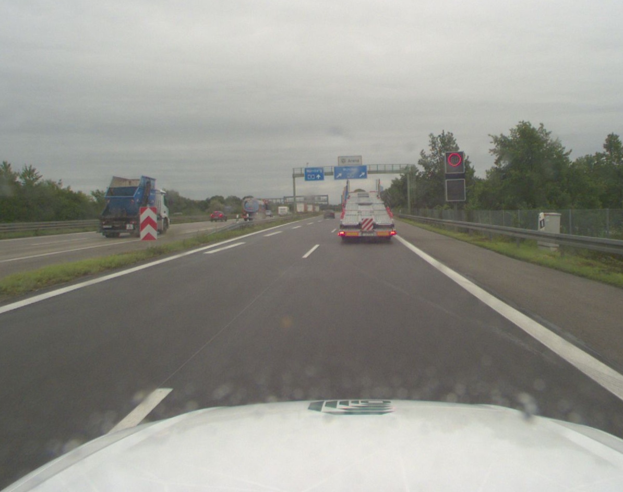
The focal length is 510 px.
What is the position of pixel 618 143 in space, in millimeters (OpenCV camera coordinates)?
(37234, -12188, 58143)

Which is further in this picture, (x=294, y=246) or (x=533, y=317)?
(x=294, y=246)

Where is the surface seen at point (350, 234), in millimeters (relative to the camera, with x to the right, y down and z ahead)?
(1756, -522, 21855)

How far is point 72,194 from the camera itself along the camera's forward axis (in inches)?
1964

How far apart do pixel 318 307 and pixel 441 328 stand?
2.37 metres

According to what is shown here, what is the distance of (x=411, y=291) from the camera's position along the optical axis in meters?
9.39

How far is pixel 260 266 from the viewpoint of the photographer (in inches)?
554

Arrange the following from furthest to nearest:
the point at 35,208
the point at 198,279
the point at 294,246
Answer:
the point at 35,208 > the point at 294,246 > the point at 198,279

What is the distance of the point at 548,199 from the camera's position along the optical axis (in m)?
46.0

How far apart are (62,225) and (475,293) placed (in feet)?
138

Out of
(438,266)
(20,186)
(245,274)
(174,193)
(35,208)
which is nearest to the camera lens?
(245,274)

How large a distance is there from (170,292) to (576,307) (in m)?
7.16

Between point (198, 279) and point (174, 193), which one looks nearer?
point (198, 279)

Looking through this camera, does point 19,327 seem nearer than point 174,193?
Yes

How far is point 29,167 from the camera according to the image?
46.7 meters

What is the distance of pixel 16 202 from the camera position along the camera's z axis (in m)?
39.4

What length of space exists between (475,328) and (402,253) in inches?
437

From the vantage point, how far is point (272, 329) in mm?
6721

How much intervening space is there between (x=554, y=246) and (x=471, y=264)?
16.3ft

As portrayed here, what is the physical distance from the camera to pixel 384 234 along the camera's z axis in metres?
21.7

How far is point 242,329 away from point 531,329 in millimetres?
3657

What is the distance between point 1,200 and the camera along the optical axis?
37.0m

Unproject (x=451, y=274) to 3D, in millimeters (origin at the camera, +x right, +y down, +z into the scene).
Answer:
(3306, 636, 11759)
